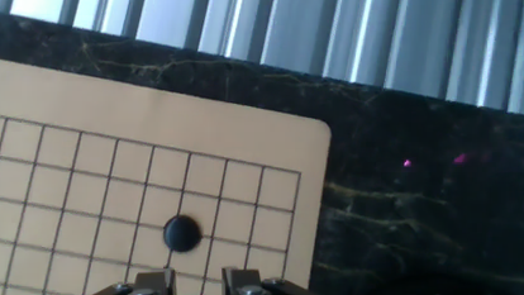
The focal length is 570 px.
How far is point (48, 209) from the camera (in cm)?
33.9
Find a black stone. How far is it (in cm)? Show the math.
Pixel: (182, 232)
Endpoints: (182, 215), (182, 251)
Apparent span = 251 − 215 = 36 px
Real span ≈ 2.1 cm
Depth = focal length × real span / apparent span = 570 × 2.1 / 36 = 33.2 cm
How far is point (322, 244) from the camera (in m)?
0.341
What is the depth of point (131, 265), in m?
0.336
